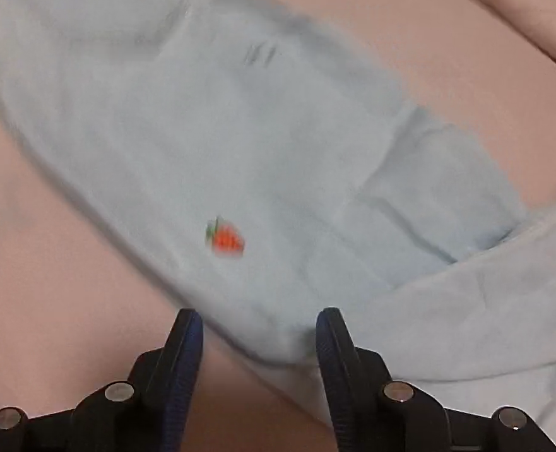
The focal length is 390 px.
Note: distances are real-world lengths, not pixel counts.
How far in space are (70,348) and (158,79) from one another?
194 mm

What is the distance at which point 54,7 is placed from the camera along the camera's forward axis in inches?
11.27

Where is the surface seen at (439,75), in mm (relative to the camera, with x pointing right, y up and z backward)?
(164, 150, -349)

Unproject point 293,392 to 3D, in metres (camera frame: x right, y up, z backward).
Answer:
(0.008, -0.084, -0.185)

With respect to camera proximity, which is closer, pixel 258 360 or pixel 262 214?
pixel 258 360

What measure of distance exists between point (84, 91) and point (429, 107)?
284mm

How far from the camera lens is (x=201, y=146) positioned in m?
0.241

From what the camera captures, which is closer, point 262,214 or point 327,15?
point 262,214

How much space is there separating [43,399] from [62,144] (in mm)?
157

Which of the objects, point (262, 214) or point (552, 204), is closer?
point (262, 214)

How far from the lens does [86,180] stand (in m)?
0.215

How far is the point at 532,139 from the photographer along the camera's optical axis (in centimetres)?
34.0

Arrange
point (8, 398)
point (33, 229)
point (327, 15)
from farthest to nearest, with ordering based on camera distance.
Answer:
point (327, 15), point (33, 229), point (8, 398)

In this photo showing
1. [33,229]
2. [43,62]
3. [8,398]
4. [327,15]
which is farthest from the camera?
[327,15]

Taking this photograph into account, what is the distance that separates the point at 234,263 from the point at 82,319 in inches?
3.44

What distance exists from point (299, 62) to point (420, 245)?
172 mm

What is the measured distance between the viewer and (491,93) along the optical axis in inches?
14.17

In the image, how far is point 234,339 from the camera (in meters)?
0.191

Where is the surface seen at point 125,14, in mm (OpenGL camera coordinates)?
(-135, 189, -294)

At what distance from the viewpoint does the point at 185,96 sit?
0.261m

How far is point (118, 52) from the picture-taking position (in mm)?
270

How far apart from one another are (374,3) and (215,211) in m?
0.343

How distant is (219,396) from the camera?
0.180 m
